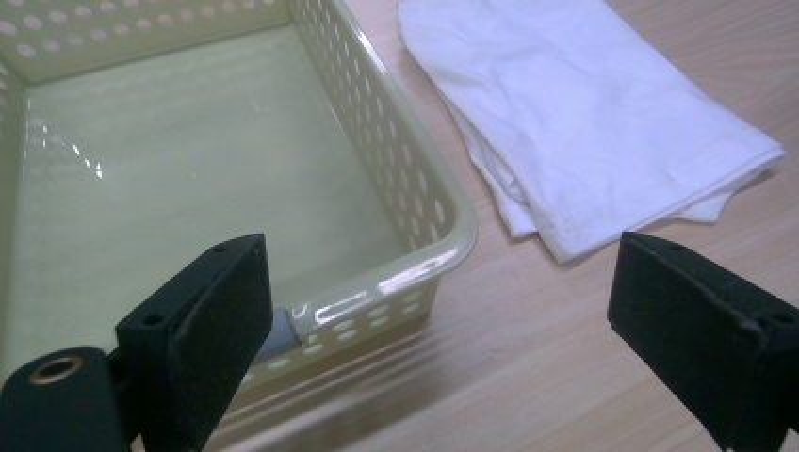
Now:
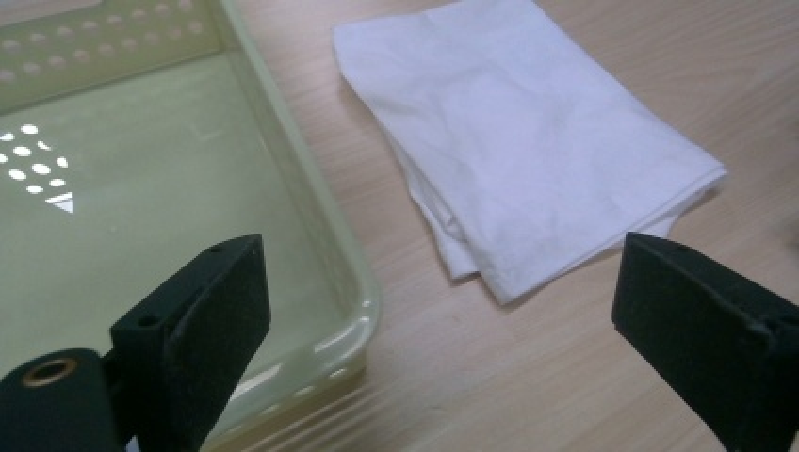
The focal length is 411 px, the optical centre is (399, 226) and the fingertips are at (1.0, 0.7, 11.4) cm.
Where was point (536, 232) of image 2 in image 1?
[594, 198]
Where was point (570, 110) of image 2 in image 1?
[625, 90]
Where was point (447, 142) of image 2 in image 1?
[508, 112]
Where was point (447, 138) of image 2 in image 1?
[508, 109]
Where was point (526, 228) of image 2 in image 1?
[585, 194]
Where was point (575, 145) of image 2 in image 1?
[632, 122]
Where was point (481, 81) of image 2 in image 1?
[539, 59]
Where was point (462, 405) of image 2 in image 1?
[522, 350]
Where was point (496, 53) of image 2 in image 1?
[554, 35]
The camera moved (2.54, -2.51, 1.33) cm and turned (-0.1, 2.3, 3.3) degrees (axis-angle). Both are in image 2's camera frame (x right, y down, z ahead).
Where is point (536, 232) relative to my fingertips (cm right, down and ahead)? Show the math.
Same point in image 1: (594, 198)
Lens distortion: small
With the camera's turn undone = (594, 198) rotated by (0.1, -2.3, -3.3) degrees = (572, 187)
Shift in y = 187 − 232 = -45 px
Pixels from centre = 187 − 226 = -39 px
Depth = (focal length × move down − pixels from centre × move ahead) / shift = (411 × (-2.51) − (-39) × 1.33) / (-45) = (-1031.61 − (-51.87)) / (-45) = -979.74 / (-45) = 21.8 cm
Right of the camera = (x − centre x) × depth / focal length = (536 − 399) × 21.8 / 411 = 7.3 cm
Down from the camera = (y − centre y) × depth / focal length = (232 − 226) × 21.8 / 411 = 0.3 cm
Offset = (right, down, depth) − fingertips = (7.3, 0.3, 21.8) − (1.0, 0.7, 11.4) = (6.3, -0.4, 10.4) cm
Between the fingers? no
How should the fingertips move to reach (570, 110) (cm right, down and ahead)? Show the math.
Same point in image 1: (625, 90)
Lens distortion: small
With the camera's turn undone = (625, 90) rotated by (0.1, -2.3, -3.3) degrees = (596, 80)
Shift in y = 80 − 110 = -30 px
Pixels from centre = 80 − 226 = -146 px
Depth = (focal length × move down − pixels from centre × move ahead) / shift = (411 × (-2.51) − (-146) × 1.33) / (-30) = (-1031.61 − (-194.18)) / (-30) = -837.43 / (-30) = 27.9 cm
Right of the camera = (x − centre x) × depth / focal length = (570 − 399) × 27.9 / 411 = 11.6 cm
Down from the camera = (y − centre y) × depth / focal length = (110 − 226) × 27.9 / 411 = -7.9 cm
Offset = (right, down, depth) − fingertips = (11.6, -7.9, 27.9) − (1.0, 0.7, 11.4) = (10.6, -8.6, 16.5) cm
Between the fingers? no
